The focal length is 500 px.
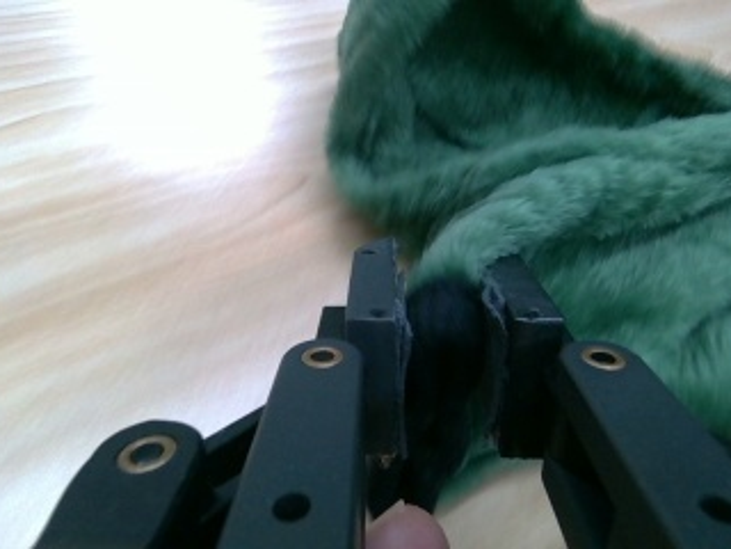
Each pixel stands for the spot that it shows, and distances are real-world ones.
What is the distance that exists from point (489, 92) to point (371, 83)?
45 millimetres

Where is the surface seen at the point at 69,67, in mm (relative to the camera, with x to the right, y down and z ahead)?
(-99, -69, 168)

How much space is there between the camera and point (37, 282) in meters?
0.127

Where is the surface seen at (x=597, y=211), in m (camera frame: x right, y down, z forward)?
(0.055, -0.015, 0.116)

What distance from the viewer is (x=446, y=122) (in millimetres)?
169

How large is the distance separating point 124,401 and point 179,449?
0.214ft

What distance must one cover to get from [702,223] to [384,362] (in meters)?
0.114

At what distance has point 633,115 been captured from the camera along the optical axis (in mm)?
166

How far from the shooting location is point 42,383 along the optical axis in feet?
0.375

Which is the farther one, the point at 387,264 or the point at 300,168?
the point at 300,168

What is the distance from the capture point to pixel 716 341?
109mm

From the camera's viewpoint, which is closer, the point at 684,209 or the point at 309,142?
the point at 684,209

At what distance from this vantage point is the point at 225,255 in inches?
5.54

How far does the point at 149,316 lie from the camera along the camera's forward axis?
0.127 m

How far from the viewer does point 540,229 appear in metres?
0.105

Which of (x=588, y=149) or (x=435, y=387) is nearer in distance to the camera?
(x=435, y=387)

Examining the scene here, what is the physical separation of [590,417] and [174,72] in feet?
0.572
